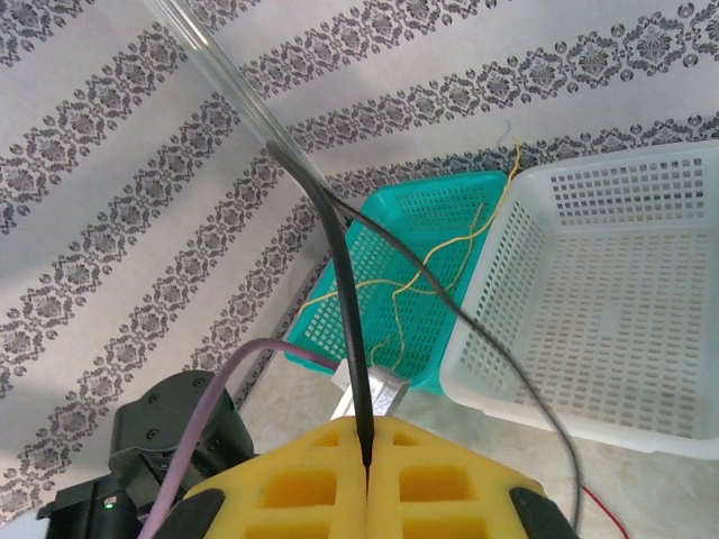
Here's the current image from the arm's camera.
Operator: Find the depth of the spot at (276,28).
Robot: The depth is 682 millimetres.
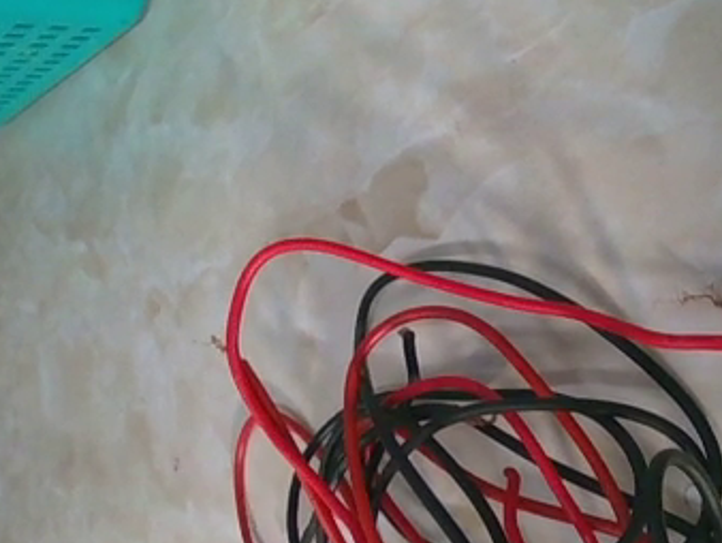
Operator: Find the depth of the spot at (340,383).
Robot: The depth is 270 millimetres.
